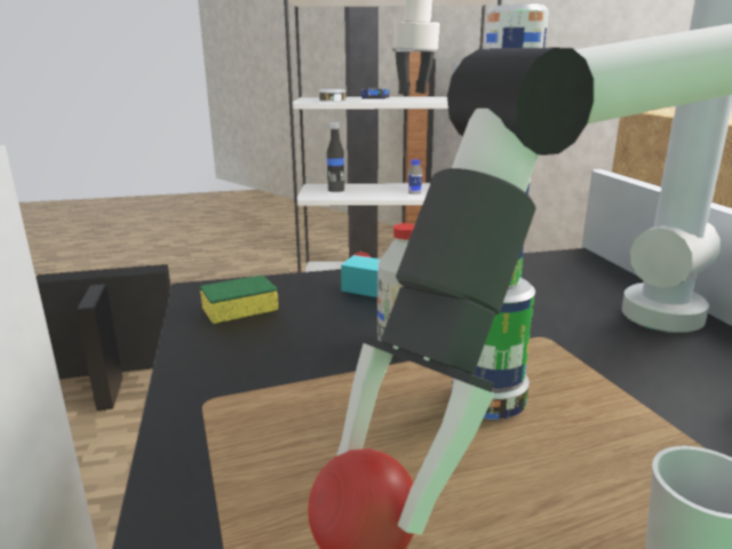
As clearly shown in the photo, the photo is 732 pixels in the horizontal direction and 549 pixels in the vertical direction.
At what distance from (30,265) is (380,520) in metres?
0.847

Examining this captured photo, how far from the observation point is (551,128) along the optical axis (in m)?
0.375

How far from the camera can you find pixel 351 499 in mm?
335

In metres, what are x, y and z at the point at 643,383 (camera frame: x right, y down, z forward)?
(0.336, 0.132, 0.692)

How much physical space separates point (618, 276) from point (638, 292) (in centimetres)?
16.5

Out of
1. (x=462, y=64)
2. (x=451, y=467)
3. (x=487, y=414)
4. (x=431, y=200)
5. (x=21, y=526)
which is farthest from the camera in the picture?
(x=21, y=526)

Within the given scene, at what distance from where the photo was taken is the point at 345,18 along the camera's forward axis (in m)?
2.529

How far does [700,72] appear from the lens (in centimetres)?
41.0

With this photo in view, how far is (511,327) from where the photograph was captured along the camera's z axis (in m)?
0.585

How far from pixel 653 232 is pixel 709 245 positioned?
0.266 ft

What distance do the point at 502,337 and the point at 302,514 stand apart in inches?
10.20

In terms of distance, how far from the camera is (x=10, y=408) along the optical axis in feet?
2.691

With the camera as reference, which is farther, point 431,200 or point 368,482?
point 431,200

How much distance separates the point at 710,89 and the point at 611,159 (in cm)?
247.1

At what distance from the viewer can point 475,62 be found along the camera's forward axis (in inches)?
15.66

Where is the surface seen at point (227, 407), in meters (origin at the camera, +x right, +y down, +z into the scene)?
(-0.158, 0.151, 0.649)

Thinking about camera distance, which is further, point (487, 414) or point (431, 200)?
point (487, 414)

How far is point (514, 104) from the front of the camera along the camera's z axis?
0.356m

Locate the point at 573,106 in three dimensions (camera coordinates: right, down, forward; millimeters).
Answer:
(137, -111, 378)

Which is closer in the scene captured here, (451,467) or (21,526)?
(451,467)

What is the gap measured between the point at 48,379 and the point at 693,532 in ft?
3.208

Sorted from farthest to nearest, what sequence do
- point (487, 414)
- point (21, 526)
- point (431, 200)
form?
point (21, 526)
point (487, 414)
point (431, 200)

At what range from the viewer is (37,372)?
3.062 ft
